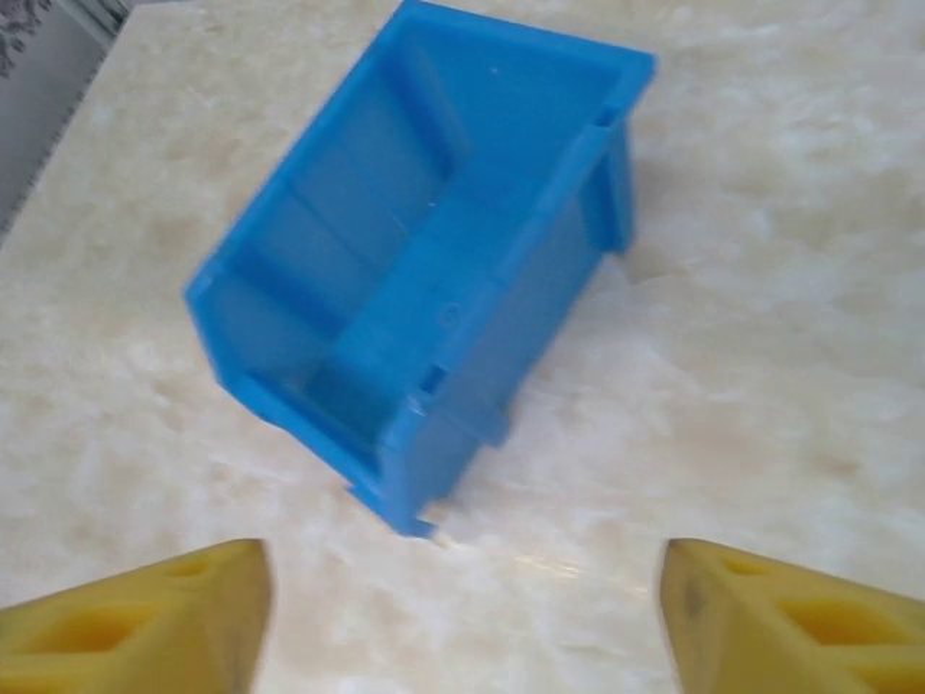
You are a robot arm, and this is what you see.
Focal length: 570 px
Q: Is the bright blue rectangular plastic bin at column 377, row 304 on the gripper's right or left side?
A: Left, no doubt.
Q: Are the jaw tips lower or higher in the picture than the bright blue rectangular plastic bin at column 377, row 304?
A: The jaw tips are lower in the picture.
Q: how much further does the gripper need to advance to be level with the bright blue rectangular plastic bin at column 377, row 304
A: Around 0.294 m forward.
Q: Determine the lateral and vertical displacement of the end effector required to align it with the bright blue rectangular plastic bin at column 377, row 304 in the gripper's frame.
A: Shift 0.057 m left and 0.066 m down.
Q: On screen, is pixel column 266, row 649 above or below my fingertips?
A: Pixel column 266, row 649 appears below the fingertips in the camera image.
